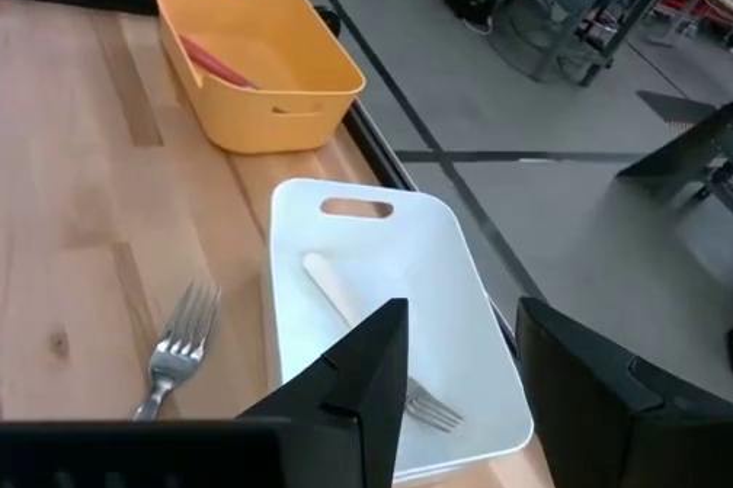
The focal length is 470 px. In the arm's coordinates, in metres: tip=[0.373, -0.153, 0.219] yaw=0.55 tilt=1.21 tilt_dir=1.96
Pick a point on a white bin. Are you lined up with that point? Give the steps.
White bin: pixel (445, 281)
Spot straight below the gripper: below the image
Error right in the image ~ 0.071 m
Error up in the image ~ 0.176 m
Image right, in the arm's axes = (cos(yaw), sin(yaw)) = (cos(0.55), sin(0.55)) = (0.853, 0.523)
Image up, in the arm's axes = (-sin(yaw), cos(yaw)) = (-0.523, 0.853)
Move = error right * image right + error up * image up = 0.071 * (0.853, 0.523) + 0.176 * (-0.523, 0.853) = (-0.031, 0.187) m
New position = tip + move = (0.373, -0.153) + (-0.031, 0.187) = (0.342, 0.034) m
Length of the move = sqrt((-0.031)**2 + 0.187**2) = 0.190 m
Lined up (within 0.02 m)? 0.190 >= 0.02, so no
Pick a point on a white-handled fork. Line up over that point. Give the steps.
White-handled fork: pixel (346, 299)
Spot straight below the gripper: below the image
Error right in the image ~ 0.006 m
Error up in the image ~ 0.165 m
Image right, in the arm's axes = (cos(yaw), sin(yaw)) = (cos(0.55), sin(0.55)) = (0.853, 0.523)
Image up, in the arm's axes = (-sin(yaw), cos(yaw)) = (-0.523, 0.853)
Move = error right * image right + error up * image up = 0.006 * (0.853, 0.523) + 0.165 * (-0.523, 0.853) = (-0.081, 0.144) m
New position = tip + move = (0.373, -0.153) + (-0.081, 0.144) = (0.292, -0.009) m
Length of the move = sqrt((-0.081)**2 + 0.144**2) = 0.165 m
Lined up before moving (within 0.02 m)? 0.165 >= 0.02, so no
